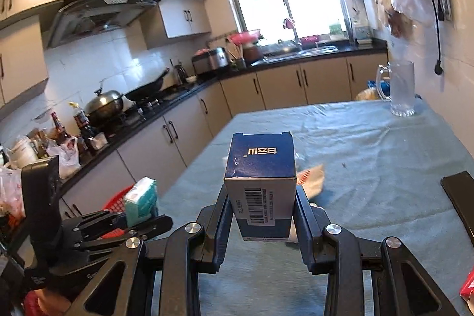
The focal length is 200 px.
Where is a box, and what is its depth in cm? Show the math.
Location: (259, 177)
Edge pixels: (225, 186), (295, 186)
Size in pixels = 295 - 225 = 70 px
True size: about 3.4 cm
Depth = focal length * true size / size in pixels = 200 * 3.4 / 70 = 9.7 cm
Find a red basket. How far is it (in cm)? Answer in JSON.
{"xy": [116, 205], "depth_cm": 46.0}
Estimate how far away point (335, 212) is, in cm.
29.0
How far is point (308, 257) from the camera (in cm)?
6.8
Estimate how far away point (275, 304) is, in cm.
18.0
